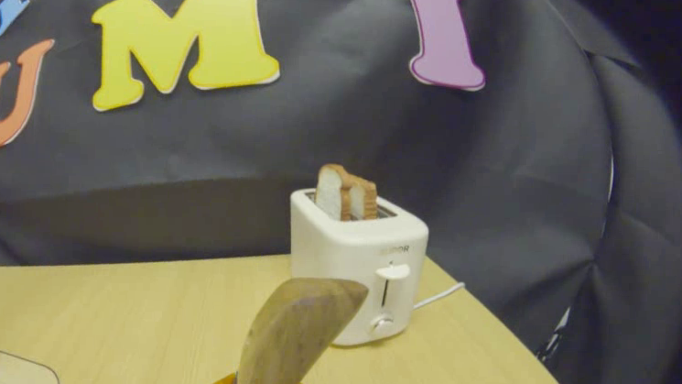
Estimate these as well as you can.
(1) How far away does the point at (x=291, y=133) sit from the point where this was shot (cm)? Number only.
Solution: 48.3
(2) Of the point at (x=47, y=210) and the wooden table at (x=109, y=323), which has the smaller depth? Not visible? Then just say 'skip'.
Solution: wooden table at (x=109, y=323)
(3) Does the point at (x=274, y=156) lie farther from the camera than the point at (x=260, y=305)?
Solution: Yes
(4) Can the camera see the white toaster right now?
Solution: Yes
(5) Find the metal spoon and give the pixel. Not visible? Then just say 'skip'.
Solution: skip
